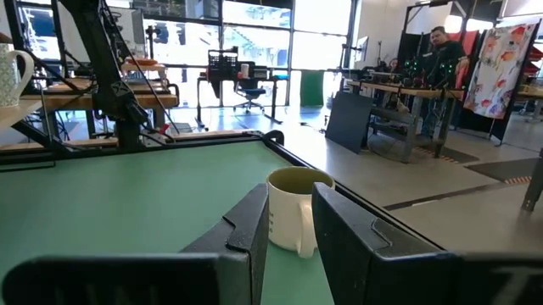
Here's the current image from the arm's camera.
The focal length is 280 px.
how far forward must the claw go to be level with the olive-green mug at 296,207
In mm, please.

207

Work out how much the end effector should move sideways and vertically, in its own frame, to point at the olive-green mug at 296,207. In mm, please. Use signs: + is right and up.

23, -132

